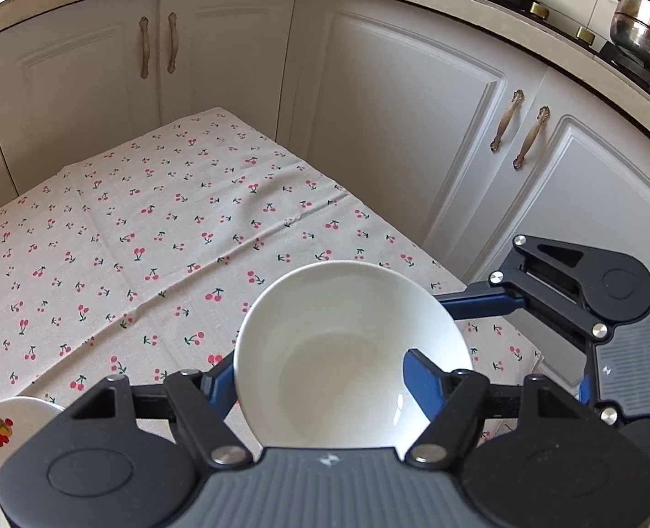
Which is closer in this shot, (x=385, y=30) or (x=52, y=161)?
(x=52, y=161)

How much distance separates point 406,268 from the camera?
1.130 feet

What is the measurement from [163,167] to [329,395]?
0.371m

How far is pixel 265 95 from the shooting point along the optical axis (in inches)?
33.64

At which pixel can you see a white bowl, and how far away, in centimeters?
[351,351], 17.1 centimeters

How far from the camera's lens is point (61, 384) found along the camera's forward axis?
0.674 ft

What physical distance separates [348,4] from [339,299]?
0.746m

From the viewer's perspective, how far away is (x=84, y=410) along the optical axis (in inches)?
2.62

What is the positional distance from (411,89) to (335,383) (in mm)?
660

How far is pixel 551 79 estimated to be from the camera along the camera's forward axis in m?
0.416

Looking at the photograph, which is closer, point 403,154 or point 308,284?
point 308,284

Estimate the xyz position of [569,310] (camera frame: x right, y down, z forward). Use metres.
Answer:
(0.107, 0.019, 0.120)

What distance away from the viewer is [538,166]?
0.519m

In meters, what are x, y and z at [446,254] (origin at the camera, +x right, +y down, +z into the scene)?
(0.291, -0.023, 0.782)

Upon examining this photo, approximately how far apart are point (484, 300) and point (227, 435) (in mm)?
134

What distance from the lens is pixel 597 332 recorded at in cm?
10.5

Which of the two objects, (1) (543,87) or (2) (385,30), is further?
(2) (385,30)

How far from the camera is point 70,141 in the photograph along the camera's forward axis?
0.516 m
